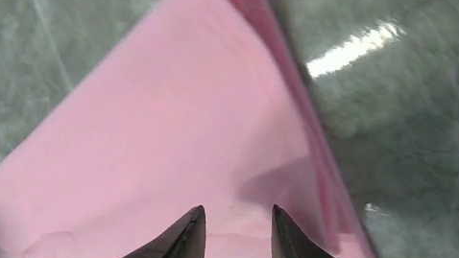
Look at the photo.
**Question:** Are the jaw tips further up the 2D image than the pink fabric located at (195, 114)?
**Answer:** No.

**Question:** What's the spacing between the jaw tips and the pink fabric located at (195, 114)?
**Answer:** 5.6 cm in a straight line.

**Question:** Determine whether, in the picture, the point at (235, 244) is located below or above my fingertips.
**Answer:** The point at (235, 244) appears below the fingertips in the picture.

